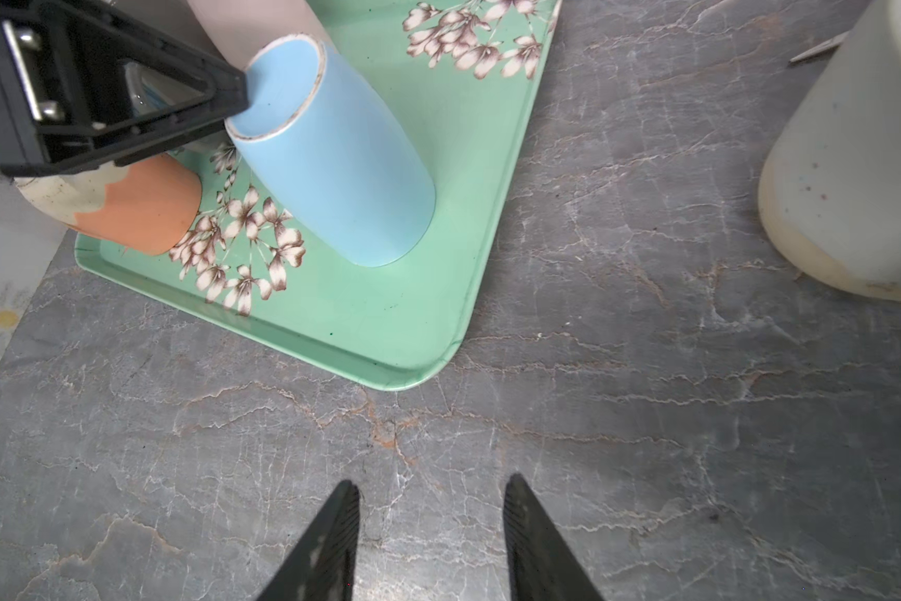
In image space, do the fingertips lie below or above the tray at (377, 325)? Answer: In the 2D image, the fingertips are below the tray at (377, 325).
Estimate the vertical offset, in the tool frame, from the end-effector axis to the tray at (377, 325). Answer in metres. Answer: The gripper's vertical error to the tray at (377, 325), expressed in its own frame, is 0.029 m down.
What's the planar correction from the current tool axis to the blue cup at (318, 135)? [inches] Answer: The sideways and vertical offset from the gripper's axis to the blue cup at (318, 135) is 1.9 in left and 3.0 in up.
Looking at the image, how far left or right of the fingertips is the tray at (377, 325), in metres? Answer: The TCP must translate sideways to align with the tray at (377, 325), by 0.030 m left.
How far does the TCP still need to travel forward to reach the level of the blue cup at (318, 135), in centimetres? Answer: Along the tool axis, the blue cup at (318, 135) sits beyond the tool tip by 11.7 cm.
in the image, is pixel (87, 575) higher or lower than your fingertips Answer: In the image, pixel (87, 575) appears lower than the fingertips.
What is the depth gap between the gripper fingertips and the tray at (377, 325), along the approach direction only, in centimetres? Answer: Measured along the approach axis, the fingertips are short of the tray at (377, 325) by 13.3 cm.
